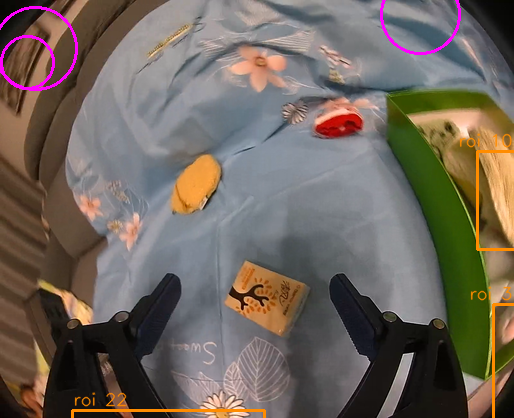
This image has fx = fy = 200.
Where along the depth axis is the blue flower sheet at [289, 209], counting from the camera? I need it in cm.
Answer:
23.7
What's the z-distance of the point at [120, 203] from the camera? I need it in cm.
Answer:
47.6
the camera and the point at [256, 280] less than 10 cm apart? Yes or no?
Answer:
No
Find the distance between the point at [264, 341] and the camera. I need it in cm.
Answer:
17.5
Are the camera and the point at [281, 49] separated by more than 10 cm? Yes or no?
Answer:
Yes
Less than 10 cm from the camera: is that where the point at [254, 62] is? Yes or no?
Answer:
No
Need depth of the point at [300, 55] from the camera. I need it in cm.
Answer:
21.6
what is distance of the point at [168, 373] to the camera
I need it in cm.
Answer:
20.6
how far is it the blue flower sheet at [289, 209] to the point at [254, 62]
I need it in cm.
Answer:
23.6
